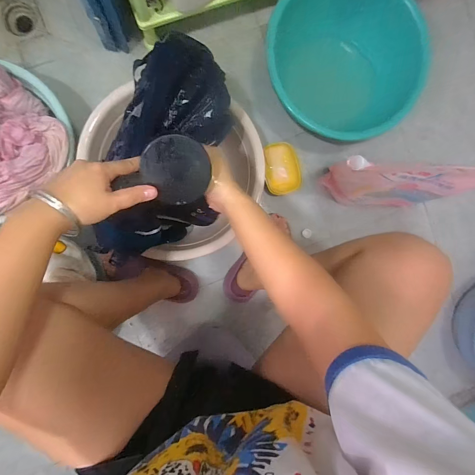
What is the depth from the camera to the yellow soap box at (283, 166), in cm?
74.4
